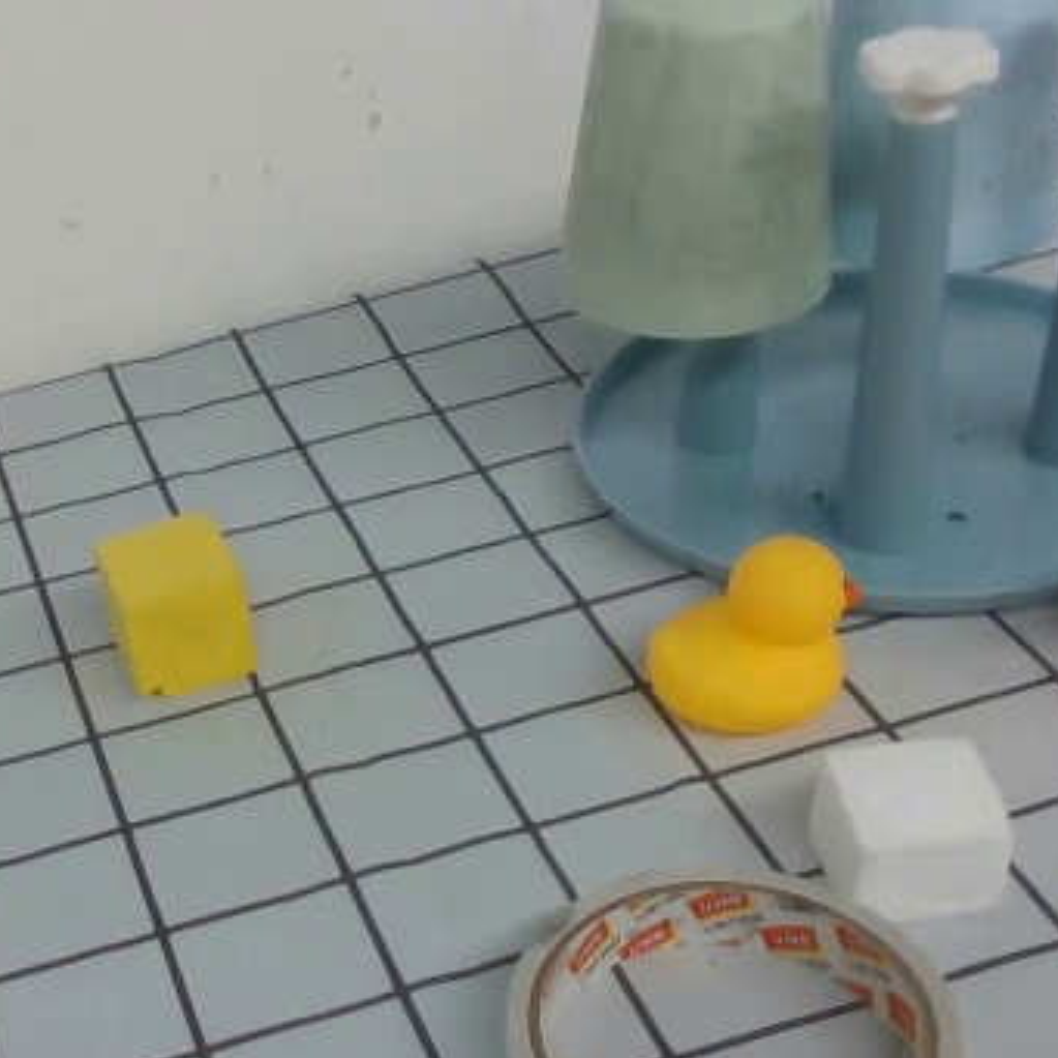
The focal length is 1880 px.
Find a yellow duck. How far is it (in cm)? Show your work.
Location: (749, 665)
Opposite edges: (684, 717), (844, 575)
Size in the image = √((844 − 684)² + (717 − 575)²) = 214 px
Real size ≈ 5.3 cm
Distance from the camera = focal length × real size / size in the image = 1880 × 5.3 / 214 = 46.6 cm
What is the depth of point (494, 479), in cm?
60.8
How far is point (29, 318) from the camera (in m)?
0.677
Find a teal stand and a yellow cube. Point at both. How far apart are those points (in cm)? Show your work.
Teal stand: at (888, 473), depth ≈ 53.8 cm
Yellow cube: at (178, 603), depth ≈ 51.7 cm
Offset in the image plane ≈ 20.4 cm
Depth offset = 53.8 − 51.7 = 2.1 cm
Total distance = √(offset in the image plane² + depth offset²) = √(20.4² + 2.1²) = 20.5 cm
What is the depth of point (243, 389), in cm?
67.1
